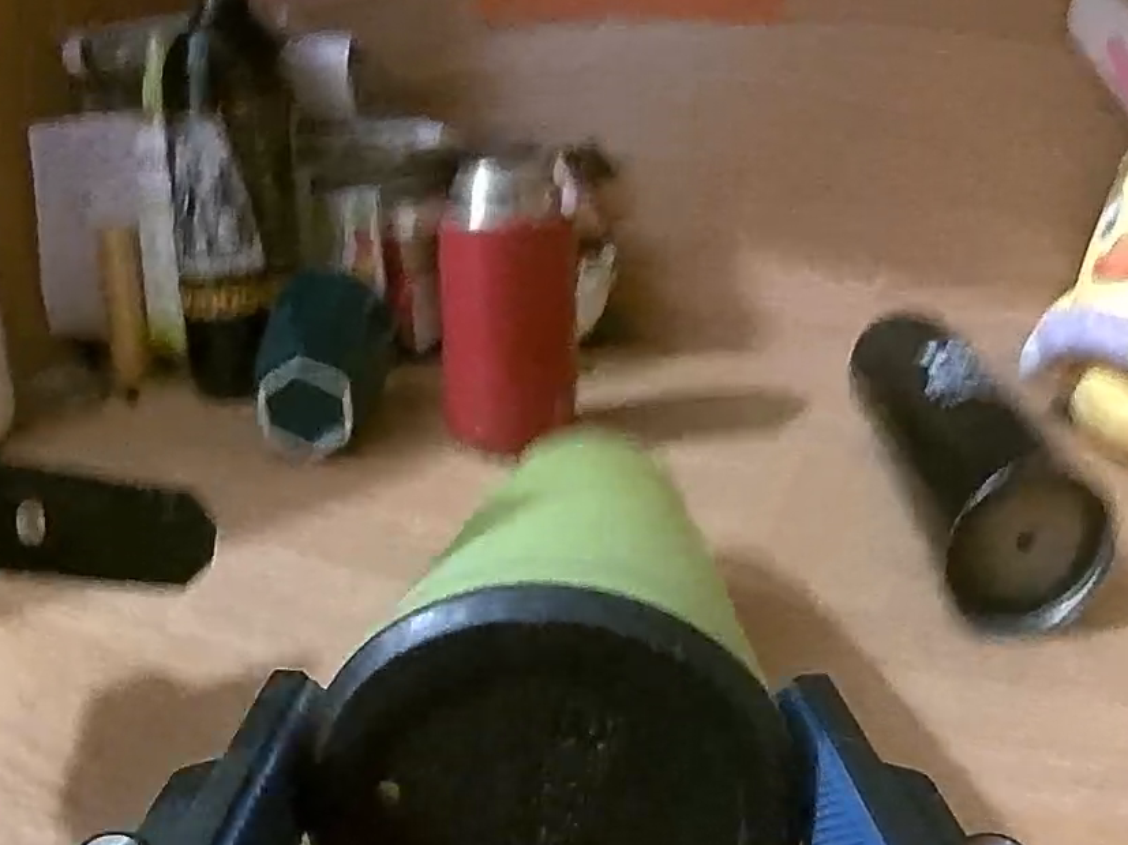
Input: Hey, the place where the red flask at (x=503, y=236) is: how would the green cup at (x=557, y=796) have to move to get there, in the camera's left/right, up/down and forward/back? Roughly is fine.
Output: 0.02 m left, 0.14 m up, 0.23 m forward
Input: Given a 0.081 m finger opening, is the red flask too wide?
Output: no
